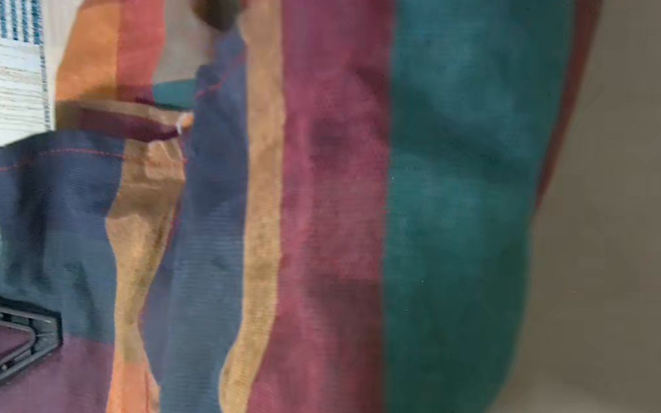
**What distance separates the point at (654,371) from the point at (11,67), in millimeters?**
778 millimeters

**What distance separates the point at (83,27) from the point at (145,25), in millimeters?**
55 millimeters

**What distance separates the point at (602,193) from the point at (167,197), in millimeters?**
166 millimeters

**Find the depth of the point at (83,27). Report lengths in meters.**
0.242 meters

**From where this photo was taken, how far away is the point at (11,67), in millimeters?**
621 millimeters

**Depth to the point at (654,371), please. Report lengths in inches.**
4.8 inches

